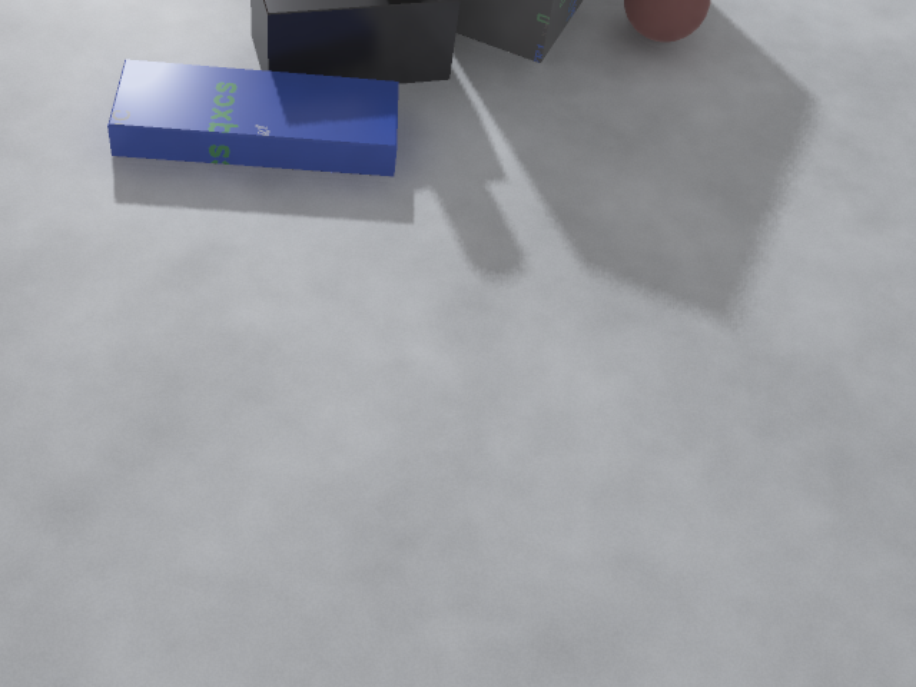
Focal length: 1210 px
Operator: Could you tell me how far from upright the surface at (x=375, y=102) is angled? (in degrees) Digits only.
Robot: 90
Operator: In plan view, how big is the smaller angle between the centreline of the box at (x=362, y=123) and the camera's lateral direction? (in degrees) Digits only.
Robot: 1
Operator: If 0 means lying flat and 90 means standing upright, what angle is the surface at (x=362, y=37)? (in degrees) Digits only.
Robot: 90
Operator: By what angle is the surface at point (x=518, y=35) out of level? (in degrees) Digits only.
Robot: 90
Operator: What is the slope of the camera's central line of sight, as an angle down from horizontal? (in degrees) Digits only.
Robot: 49
